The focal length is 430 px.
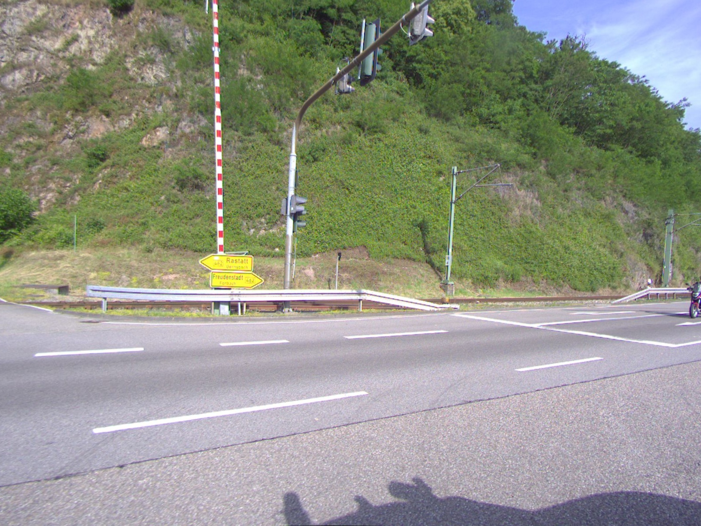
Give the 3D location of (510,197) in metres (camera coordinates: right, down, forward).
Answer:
(14.34, -5.62, 39.39)

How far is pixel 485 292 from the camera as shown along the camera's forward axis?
93.7ft

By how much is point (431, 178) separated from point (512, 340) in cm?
2900

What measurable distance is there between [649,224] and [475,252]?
88.0 feet

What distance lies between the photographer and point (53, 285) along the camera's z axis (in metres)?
17.7

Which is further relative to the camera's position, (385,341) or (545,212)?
(545,212)

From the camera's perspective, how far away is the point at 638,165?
53.0 meters

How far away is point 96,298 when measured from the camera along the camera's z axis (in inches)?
573

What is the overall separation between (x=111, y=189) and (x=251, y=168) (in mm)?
9521

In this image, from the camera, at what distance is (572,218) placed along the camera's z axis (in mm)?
41830

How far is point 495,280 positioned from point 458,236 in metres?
4.89

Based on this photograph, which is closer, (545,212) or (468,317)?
(468,317)

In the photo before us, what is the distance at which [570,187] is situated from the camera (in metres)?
45.8

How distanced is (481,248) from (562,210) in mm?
13604

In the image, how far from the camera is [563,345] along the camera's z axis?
9087 mm

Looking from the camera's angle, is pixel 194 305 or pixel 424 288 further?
pixel 424 288

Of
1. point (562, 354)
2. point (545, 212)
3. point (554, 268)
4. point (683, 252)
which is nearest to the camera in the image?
point (562, 354)

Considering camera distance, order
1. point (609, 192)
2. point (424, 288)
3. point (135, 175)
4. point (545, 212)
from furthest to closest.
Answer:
point (609, 192) → point (545, 212) → point (135, 175) → point (424, 288)

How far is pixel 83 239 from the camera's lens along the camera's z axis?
24106mm

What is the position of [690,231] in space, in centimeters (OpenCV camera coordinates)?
(4435, -400, 5800)

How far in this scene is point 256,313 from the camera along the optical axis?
1206cm

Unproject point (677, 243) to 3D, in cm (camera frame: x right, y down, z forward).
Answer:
(3899, -223, 5292)

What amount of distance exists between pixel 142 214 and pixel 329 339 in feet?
69.9
